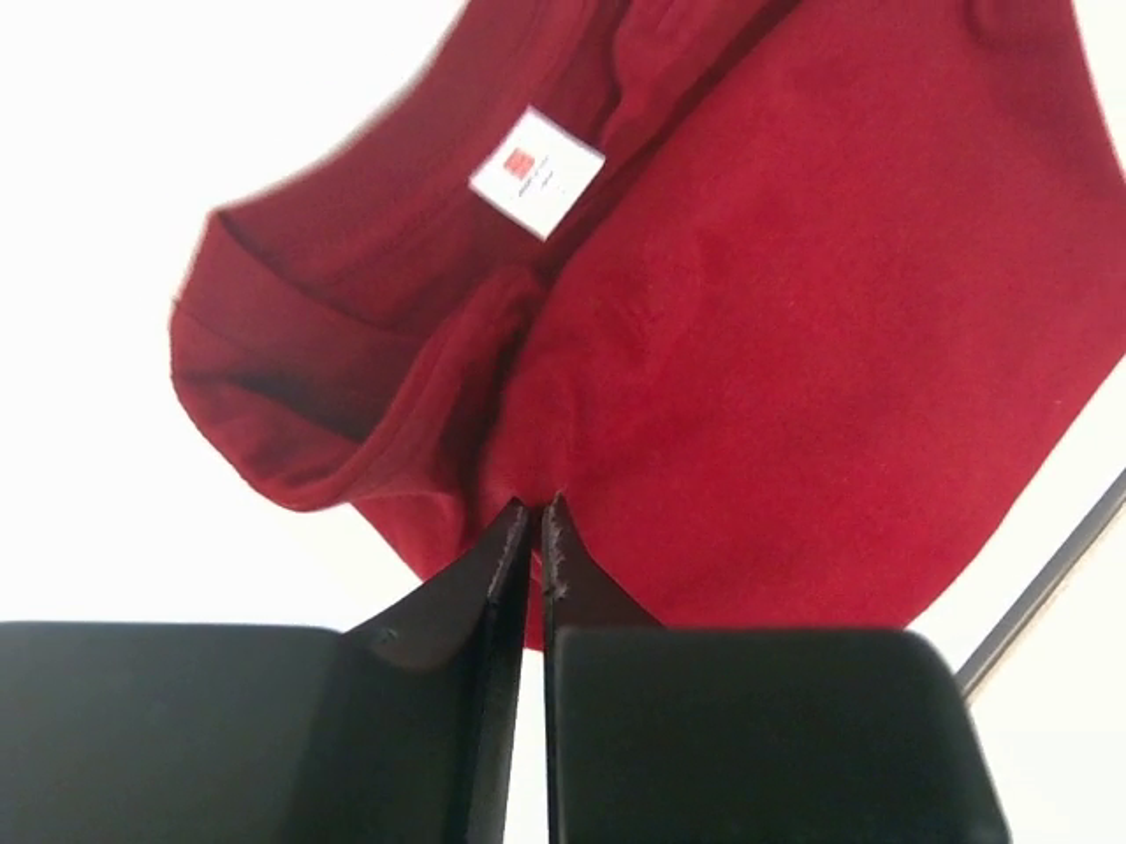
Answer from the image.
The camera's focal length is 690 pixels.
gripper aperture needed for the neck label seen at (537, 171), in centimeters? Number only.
2

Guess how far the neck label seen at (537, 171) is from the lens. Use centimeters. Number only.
18

